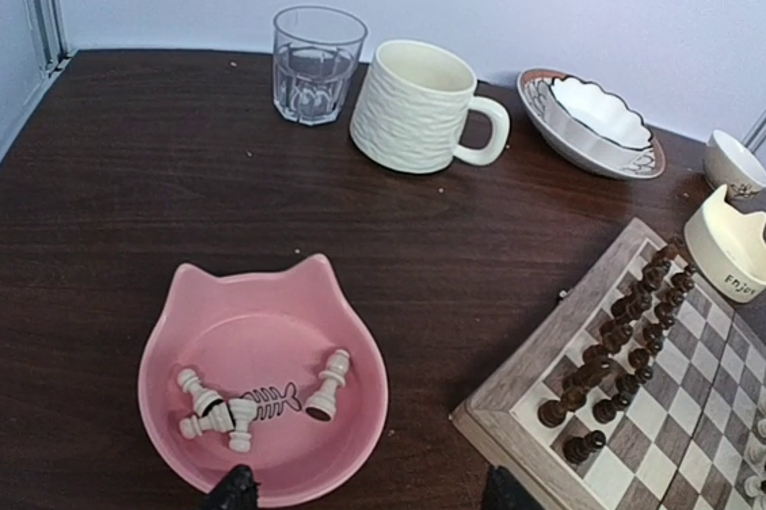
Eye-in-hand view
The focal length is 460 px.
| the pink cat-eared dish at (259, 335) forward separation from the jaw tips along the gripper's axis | 0.16 m |
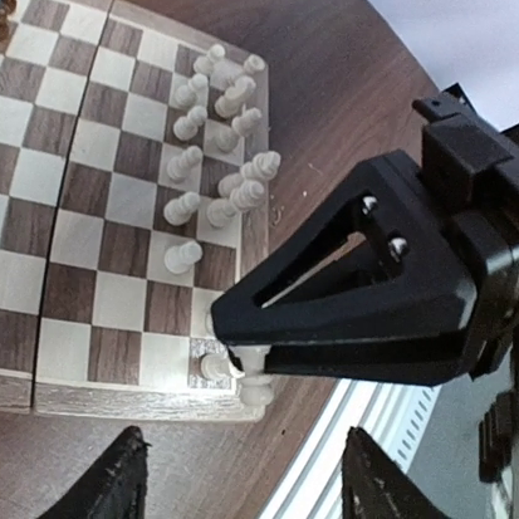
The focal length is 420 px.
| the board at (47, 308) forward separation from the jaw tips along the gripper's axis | 0.11 m |
